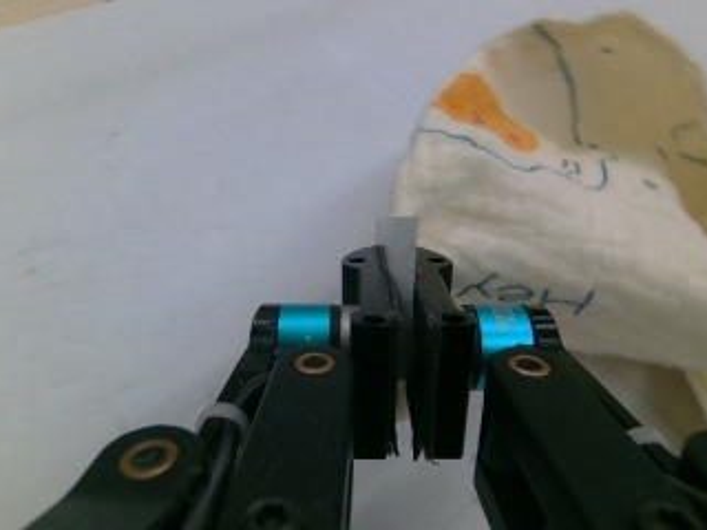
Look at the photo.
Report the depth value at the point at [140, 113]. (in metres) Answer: The camera is 0.190 m from the point at [140, 113].
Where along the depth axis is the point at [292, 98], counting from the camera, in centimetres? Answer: It's roughly 20.2 cm from the lens.
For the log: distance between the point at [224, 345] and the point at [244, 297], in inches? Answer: That's roughly 0.7 in.
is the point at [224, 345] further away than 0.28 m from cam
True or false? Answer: false
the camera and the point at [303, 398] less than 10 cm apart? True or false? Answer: true
